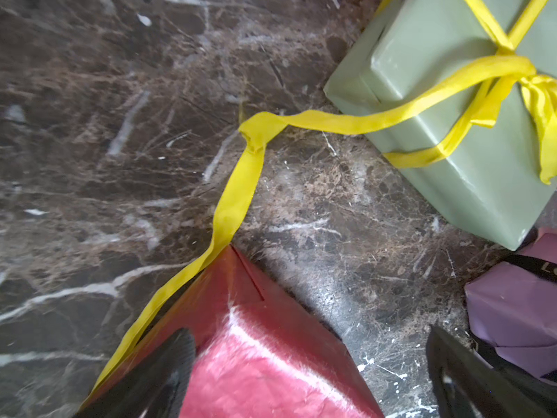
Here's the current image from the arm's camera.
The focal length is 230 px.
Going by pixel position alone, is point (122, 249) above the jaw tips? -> Yes
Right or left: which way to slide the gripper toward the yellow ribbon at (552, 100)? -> Right
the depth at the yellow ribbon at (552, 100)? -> 14 centimeters
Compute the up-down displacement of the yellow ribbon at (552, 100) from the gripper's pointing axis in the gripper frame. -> Up 8 centimeters
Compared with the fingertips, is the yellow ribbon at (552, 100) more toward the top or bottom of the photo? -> Top
